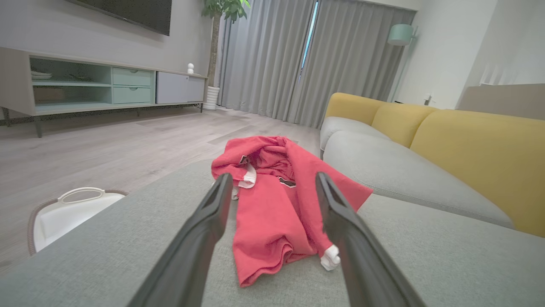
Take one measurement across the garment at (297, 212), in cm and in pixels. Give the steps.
Real span ≈ 17.8 cm
Edge pixels: (283, 137), (306, 257)
Span in pixels = √((306 - 283)² + (257 - 137)²) = 122 px
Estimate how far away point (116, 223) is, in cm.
24.5
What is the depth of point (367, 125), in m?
2.308
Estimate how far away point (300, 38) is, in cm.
334.3
